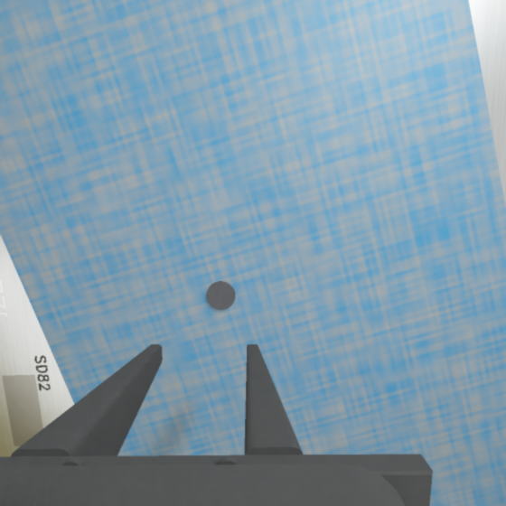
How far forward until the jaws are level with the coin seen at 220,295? 7.5 centimeters
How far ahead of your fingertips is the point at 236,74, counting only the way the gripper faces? 7.2 centimeters
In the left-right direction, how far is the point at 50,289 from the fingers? left 12.0 centimeters
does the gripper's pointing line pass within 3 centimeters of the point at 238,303 yes
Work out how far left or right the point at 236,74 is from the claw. right 1.3 centimeters
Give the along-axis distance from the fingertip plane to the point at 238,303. 7.7 centimeters
